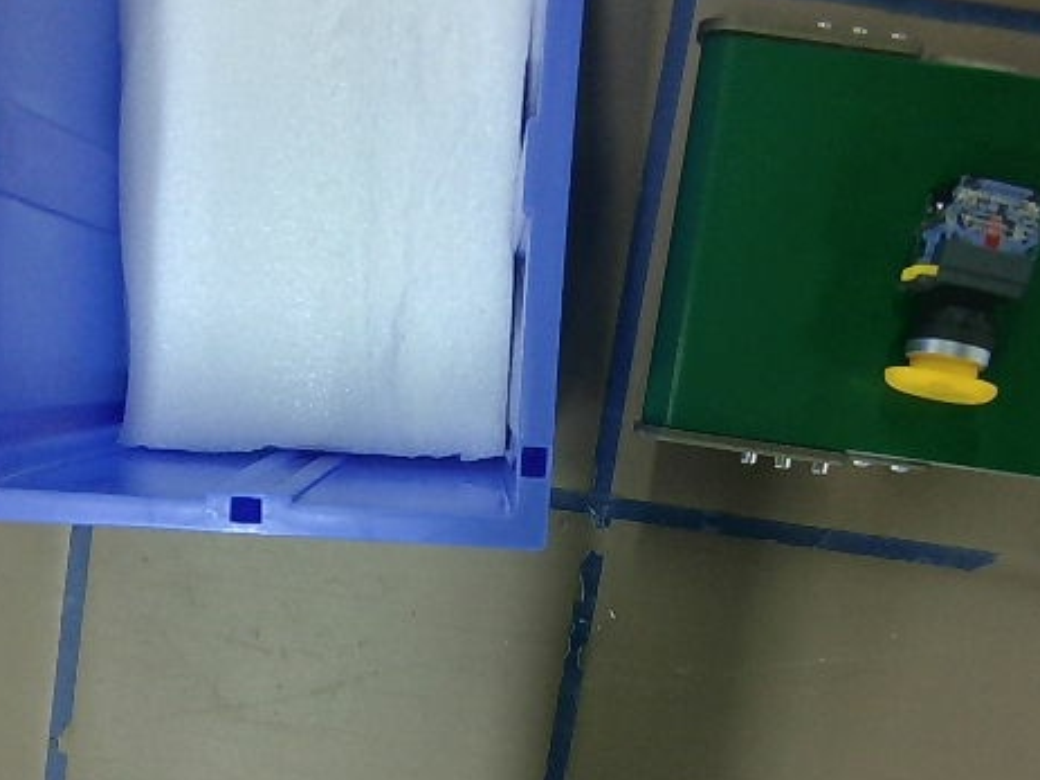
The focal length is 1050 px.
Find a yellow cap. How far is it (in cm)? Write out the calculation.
Pixel: (940, 378)
Edge pixels: (888, 368), (996, 389)
Size in pixels = √((996 − 888)² + (389 − 368)²) = 110 px
Physical size ≈ 4.1 cm
Distance from the camera = focal length × physical size ÷ size in pixels = 1050 × 4.1 ÷ 110 = 39.1 cm
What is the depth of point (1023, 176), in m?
0.397
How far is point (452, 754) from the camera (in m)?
0.510
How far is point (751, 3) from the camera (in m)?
0.456
